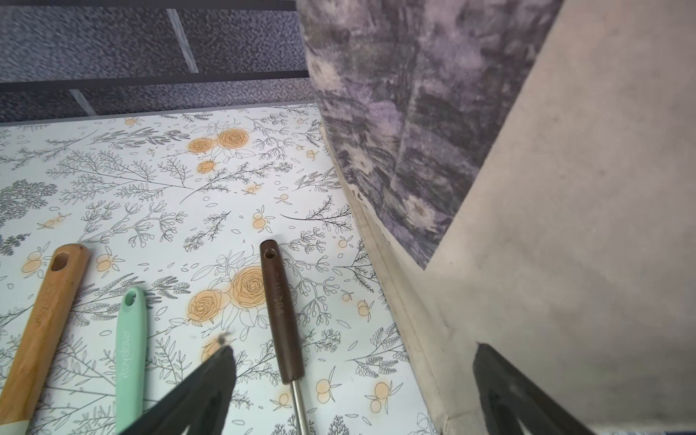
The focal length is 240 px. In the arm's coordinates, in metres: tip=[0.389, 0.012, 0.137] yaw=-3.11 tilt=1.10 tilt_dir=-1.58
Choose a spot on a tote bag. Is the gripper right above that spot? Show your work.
Tote bag: at (528, 189)
Where the gripper would land: (337, 385)
Offset right in the picture ≈ 0.057 m
Offset up in the picture ≈ 0.044 m
Picture right, in the arm's axes = (cos(yaw), sin(yaw)) = (cos(-3.11), sin(-3.11)) = (-1.000, -0.032)
Picture up, in the arm's axes = (-sin(yaw), cos(yaw)) = (0.032, -1.000)
Move = offset right * picture right + offset up * picture up = 0.057 * (-1.000, -0.032) + 0.044 * (0.032, -1.000) = (-0.056, -0.046) m
New position = tip + move = (0.389, 0.012) + (-0.056, -0.046) = (0.333, -0.034) m
Length of the move = sqrt((-0.056)^2 + (-0.046)^2) = 0.072 m
Lined up (within 0.02 m)? 0.072 >= 0.02, so no
